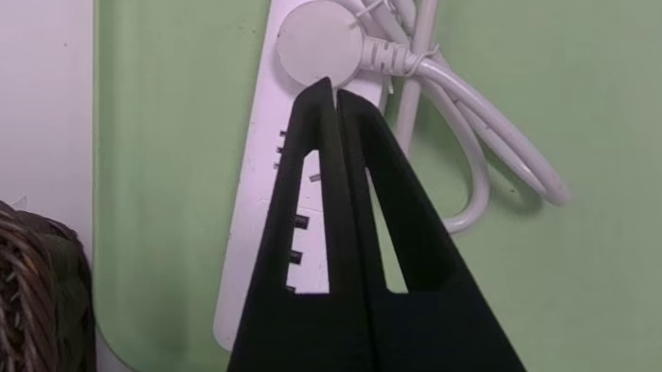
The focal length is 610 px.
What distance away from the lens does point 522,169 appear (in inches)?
8.74

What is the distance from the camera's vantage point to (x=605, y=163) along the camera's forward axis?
248mm

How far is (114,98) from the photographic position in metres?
0.27

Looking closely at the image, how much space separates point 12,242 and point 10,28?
152 mm

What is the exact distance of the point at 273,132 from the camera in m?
0.24

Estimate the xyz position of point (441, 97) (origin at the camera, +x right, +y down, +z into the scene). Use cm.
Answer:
(4.1, -3.4, 23.2)

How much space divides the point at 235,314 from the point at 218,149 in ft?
0.24

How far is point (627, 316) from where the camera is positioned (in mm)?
254

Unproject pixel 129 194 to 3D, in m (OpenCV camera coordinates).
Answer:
(-0.093, 0.004, 0.278)

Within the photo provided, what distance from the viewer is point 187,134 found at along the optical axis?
0.892 feet

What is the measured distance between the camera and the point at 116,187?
27.6cm

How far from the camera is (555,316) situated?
0.26 metres

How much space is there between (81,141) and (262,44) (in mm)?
99

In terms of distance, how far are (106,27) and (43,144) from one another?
0.218 ft

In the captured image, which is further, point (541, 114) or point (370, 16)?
point (541, 114)

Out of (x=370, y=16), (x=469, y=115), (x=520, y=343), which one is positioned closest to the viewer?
(x=370, y=16)

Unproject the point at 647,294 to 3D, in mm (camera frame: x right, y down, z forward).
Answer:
(123, 42, 252)

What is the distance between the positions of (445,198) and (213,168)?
0.10 m

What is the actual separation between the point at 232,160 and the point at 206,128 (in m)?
0.02

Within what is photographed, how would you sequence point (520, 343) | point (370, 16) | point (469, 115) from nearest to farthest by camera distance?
1. point (370, 16)
2. point (469, 115)
3. point (520, 343)

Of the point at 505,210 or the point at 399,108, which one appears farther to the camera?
the point at 505,210

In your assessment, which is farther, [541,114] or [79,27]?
[79,27]

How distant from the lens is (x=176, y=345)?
282 mm
